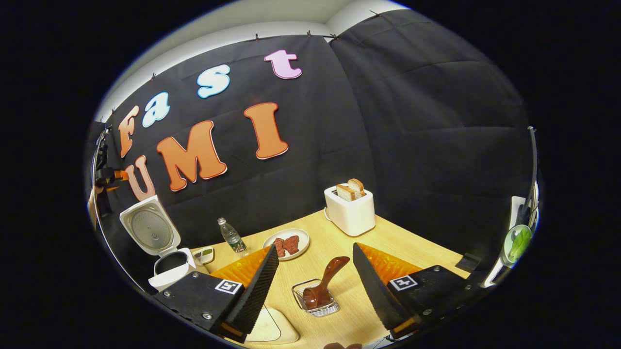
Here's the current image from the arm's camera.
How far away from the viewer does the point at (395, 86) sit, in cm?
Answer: Looks like 56.9 cm.
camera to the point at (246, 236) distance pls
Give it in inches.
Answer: 29.5 in.
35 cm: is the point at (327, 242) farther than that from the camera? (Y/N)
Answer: Y.
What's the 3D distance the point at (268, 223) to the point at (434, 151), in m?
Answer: Roughly 0.929 m.
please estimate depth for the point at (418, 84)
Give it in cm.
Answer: It's about 45.9 cm away.
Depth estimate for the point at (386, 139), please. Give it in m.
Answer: Close to 0.749 m.
